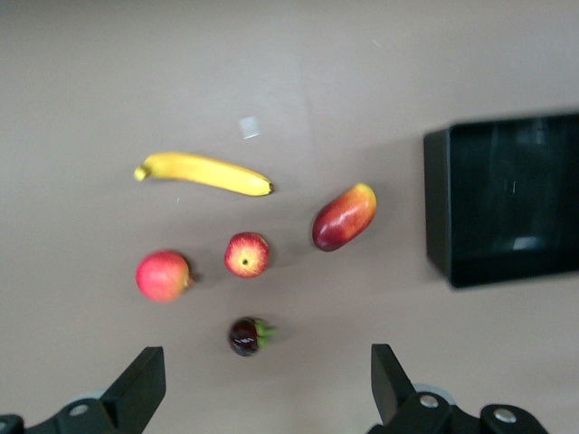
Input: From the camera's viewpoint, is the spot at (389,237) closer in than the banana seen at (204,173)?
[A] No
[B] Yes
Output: A
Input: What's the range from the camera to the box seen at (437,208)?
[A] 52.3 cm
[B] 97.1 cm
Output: A
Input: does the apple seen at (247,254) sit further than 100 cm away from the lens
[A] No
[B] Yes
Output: A
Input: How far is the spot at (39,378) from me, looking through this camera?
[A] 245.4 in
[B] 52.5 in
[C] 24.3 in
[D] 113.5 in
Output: C
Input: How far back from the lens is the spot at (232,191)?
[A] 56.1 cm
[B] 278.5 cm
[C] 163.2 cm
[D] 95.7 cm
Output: A
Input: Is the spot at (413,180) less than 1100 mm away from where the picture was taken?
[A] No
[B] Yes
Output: B
